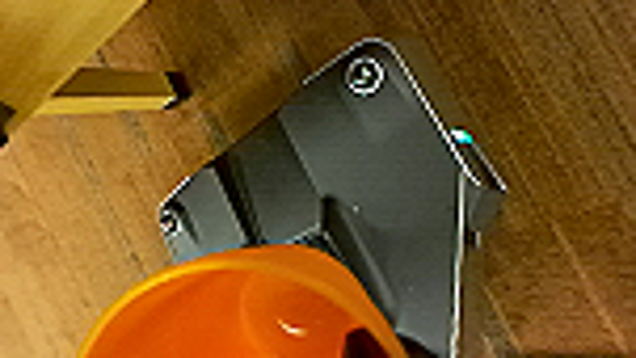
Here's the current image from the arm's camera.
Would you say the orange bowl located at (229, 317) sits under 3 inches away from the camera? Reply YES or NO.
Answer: NO
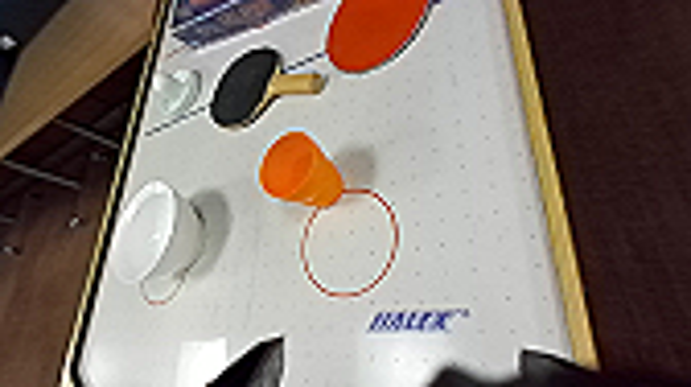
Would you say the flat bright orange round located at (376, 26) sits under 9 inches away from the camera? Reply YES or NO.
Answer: NO
